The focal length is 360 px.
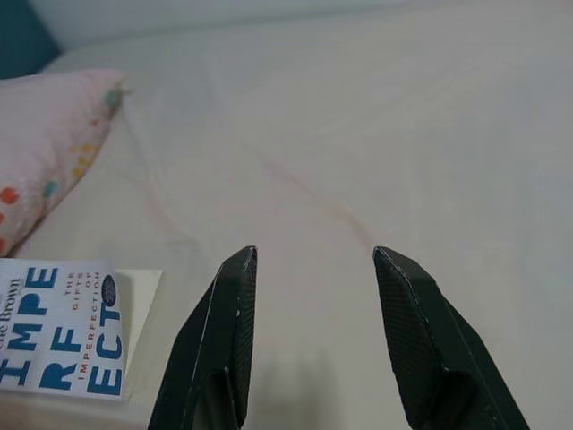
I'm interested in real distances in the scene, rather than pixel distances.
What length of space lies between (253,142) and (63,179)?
0.32 m

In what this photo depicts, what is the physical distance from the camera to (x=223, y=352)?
0.07m

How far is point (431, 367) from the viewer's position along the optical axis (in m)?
0.07

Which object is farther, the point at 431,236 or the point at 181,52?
the point at 181,52

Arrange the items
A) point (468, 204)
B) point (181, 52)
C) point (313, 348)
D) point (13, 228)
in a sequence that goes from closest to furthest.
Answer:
point (313, 348) < point (468, 204) < point (13, 228) < point (181, 52)

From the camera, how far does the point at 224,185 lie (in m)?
0.54

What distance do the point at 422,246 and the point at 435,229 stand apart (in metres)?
0.03

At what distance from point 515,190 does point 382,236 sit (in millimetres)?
176

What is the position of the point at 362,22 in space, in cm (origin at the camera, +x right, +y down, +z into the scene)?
(17.1, -43.0, 83.1)

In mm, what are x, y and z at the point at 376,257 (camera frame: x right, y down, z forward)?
(27, 14, 110)

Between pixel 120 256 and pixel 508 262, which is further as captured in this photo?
pixel 120 256

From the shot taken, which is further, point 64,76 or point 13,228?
point 64,76

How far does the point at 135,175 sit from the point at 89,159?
125 mm

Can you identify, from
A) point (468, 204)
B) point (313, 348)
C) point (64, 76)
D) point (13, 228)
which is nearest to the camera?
point (313, 348)

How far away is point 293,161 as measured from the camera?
1.811ft

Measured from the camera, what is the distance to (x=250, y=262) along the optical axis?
0.10m

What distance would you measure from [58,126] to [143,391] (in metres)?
0.48

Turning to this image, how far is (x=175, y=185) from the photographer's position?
56.2 centimetres

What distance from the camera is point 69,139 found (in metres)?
0.62

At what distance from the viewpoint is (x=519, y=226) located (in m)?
0.42

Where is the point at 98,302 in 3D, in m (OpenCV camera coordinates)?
(-0.216, 0.104, 0.414)

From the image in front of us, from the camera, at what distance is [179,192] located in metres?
0.55

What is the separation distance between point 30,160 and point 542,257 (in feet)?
2.30
